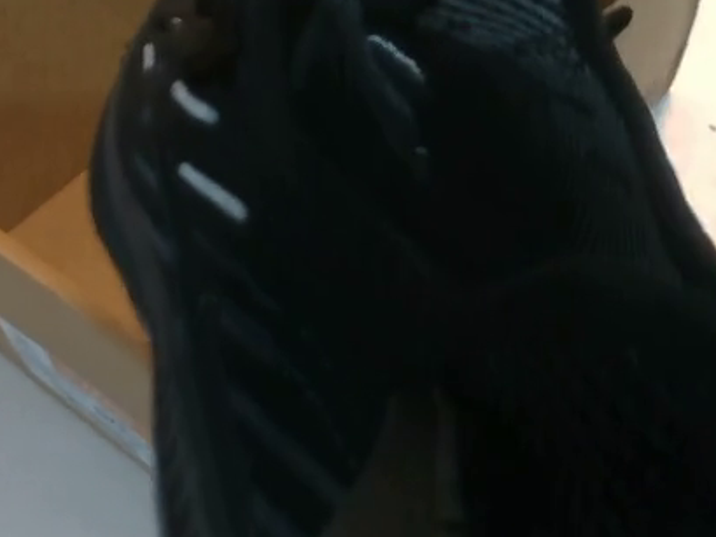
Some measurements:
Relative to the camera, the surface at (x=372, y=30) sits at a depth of 169 mm.
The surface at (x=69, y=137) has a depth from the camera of 510 mm.
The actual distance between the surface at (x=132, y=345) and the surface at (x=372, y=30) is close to 179 mm.
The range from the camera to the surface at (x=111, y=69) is 509 mm.
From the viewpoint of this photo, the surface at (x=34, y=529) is 424 mm away.
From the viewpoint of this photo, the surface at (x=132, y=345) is 322 mm away.
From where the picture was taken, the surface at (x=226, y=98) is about 179 mm away.
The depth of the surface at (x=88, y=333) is 337 mm.
